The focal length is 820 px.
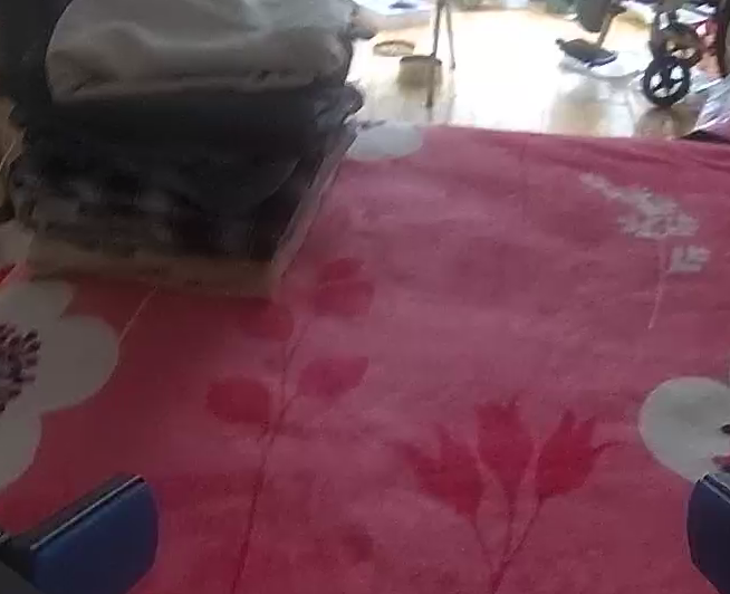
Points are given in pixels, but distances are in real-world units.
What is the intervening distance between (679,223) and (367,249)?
277mm

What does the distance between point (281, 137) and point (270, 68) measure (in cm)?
5.7

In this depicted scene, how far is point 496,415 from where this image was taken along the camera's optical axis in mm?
527

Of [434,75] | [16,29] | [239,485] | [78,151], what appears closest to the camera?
[239,485]

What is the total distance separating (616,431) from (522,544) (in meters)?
0.113

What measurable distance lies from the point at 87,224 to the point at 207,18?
185 millimetres

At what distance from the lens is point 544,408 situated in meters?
0.531

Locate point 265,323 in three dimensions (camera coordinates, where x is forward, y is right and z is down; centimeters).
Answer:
(61.1, -7.3, 1.9)

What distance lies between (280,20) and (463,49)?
2.123 m

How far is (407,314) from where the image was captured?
24.38 inches

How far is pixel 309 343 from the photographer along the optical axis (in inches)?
23.28

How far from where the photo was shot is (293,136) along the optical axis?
58.2 centimetres

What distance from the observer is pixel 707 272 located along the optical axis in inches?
25.48

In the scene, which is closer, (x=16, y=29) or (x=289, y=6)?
(x=289, y=6)

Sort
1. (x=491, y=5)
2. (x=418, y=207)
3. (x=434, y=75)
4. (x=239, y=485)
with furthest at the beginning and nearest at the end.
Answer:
(x=491, y=5), (x=434, y=75), (x=418, y=207), (x=239, y=485)

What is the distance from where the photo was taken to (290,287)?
2.127ft

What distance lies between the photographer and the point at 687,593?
1.311ft

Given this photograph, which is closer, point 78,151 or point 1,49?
point 78,151

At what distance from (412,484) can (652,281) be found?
28.3 centimetres

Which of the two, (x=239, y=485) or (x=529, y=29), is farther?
(x=529, y=29)

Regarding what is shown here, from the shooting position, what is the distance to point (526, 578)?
41.9cm

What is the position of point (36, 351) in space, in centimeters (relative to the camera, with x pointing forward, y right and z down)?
(58.2, -24.1, 4.0)

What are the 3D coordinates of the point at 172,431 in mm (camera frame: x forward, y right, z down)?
(515, -121, 84)
